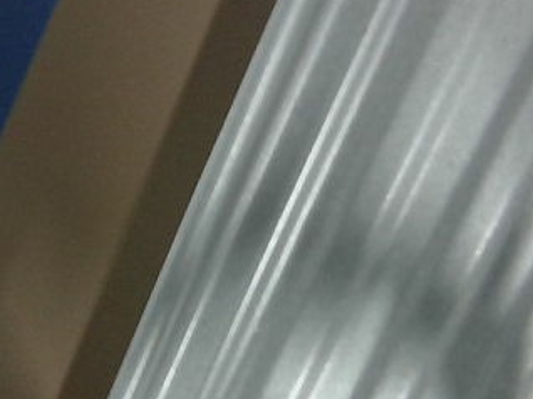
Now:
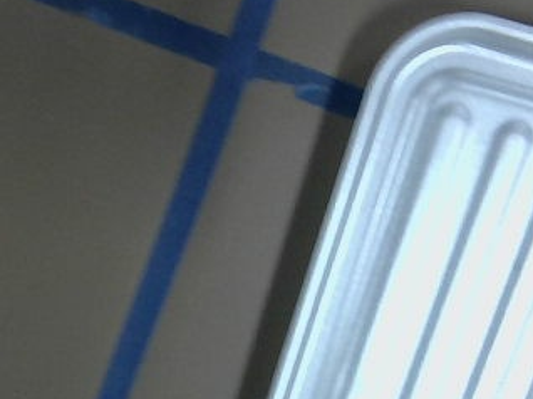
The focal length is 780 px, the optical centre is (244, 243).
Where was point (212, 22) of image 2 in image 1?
out of view
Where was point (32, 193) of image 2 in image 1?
out of view
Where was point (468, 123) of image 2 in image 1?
out of view
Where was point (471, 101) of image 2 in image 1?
out of view
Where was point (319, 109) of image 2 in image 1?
out of view
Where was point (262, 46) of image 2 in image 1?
out of view
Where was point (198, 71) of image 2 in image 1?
out of view
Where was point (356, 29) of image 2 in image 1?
out of view
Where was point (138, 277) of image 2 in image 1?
out of view
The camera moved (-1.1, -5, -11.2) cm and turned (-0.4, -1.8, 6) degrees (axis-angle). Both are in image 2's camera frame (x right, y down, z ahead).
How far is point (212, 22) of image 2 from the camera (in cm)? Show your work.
Match in image 1: out of view, so can't triangulate
Estimated depth ~ 23.4 cm
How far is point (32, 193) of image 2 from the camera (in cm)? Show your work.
Match in image 1: out of view, so can't triangulate
Estimated depth ~ 24.6 cm
